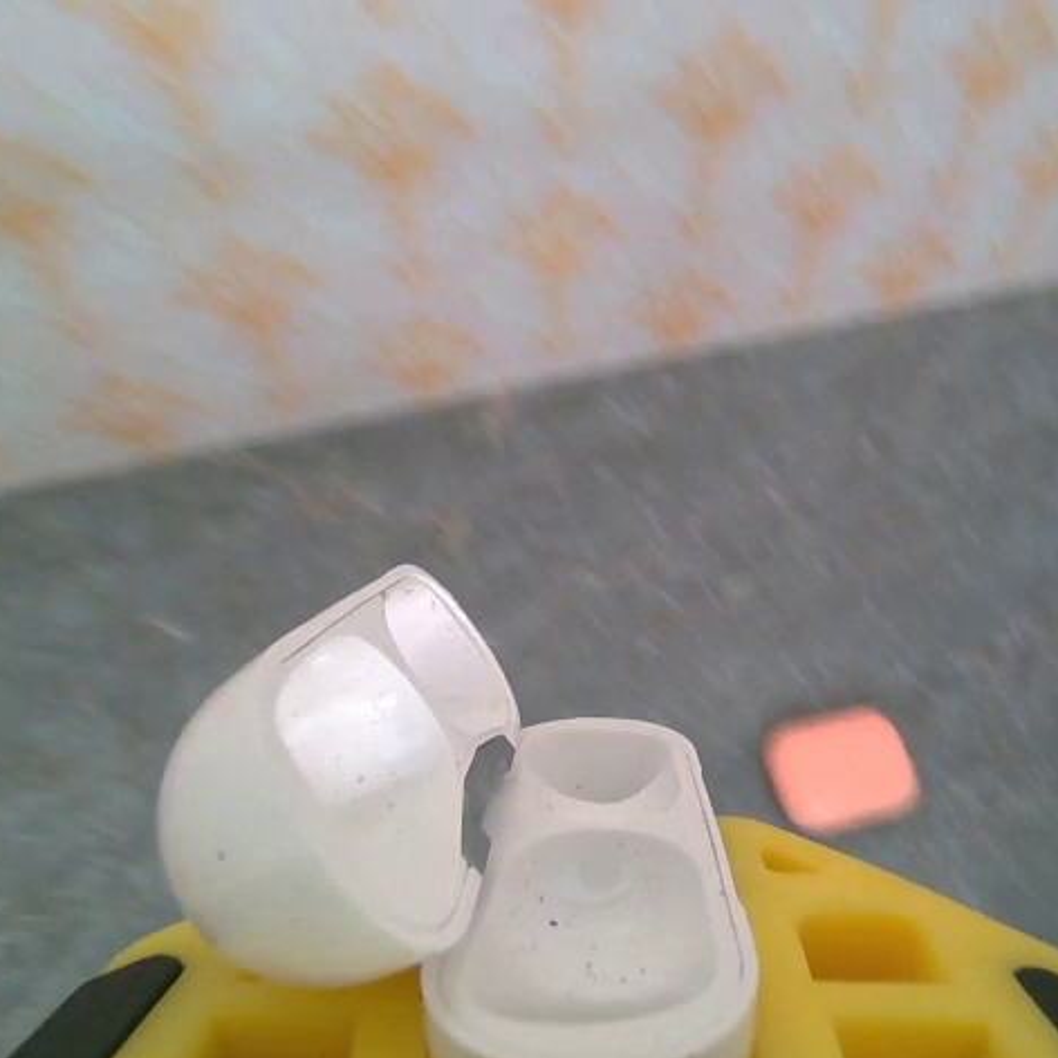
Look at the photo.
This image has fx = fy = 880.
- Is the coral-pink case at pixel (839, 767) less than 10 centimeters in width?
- Yep
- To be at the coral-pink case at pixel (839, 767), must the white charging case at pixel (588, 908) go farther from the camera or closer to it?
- Farther
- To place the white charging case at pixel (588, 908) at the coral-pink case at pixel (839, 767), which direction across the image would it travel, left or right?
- Right
